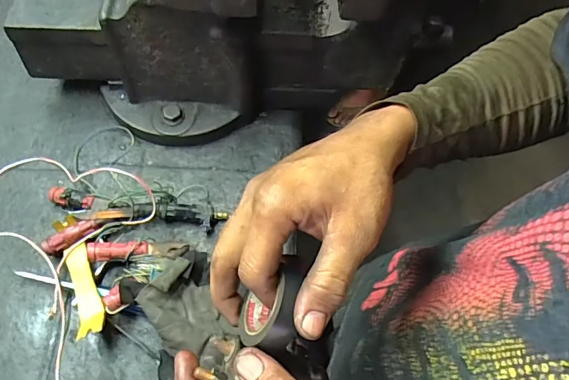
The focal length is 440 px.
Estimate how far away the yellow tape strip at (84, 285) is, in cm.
51.6
